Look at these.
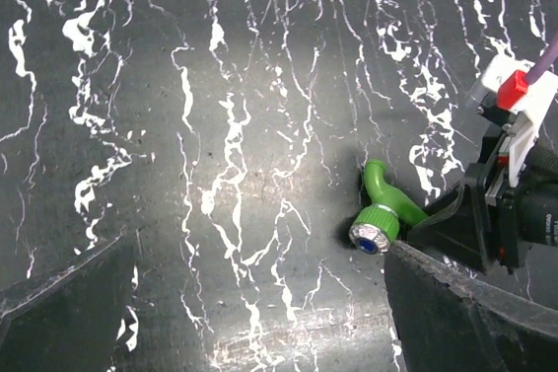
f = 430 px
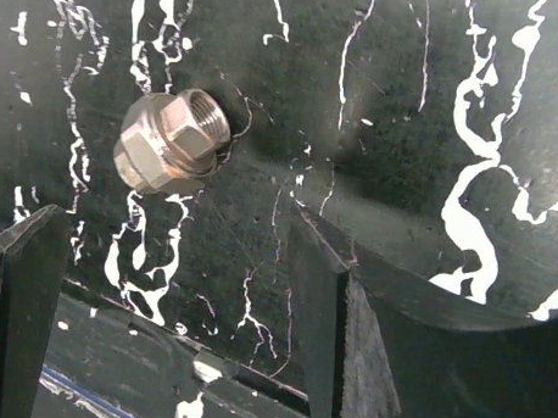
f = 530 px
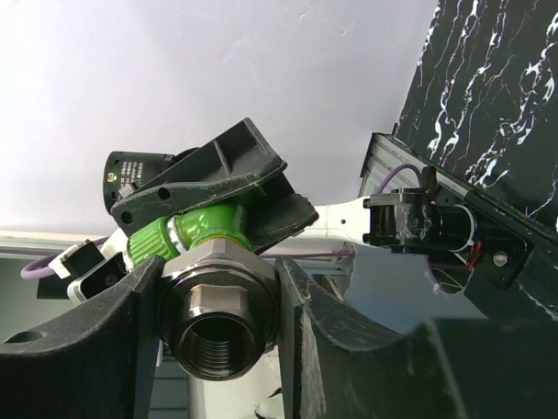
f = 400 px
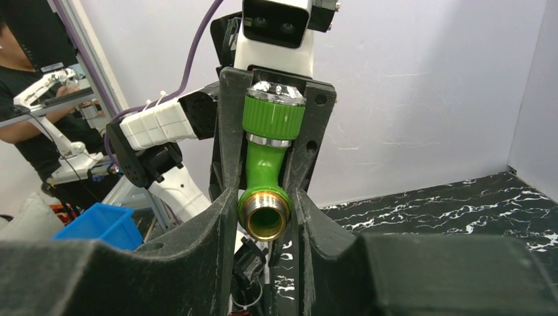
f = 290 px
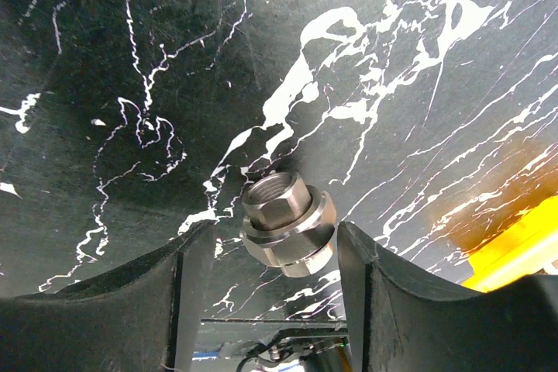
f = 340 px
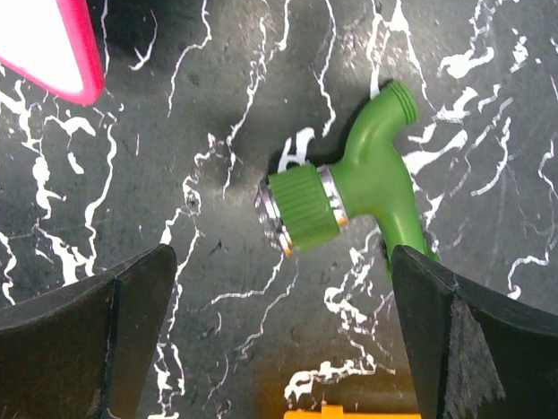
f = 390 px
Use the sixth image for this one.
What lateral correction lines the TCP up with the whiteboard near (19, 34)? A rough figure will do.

left by 8cm

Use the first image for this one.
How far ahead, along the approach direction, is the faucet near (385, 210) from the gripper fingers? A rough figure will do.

15cm

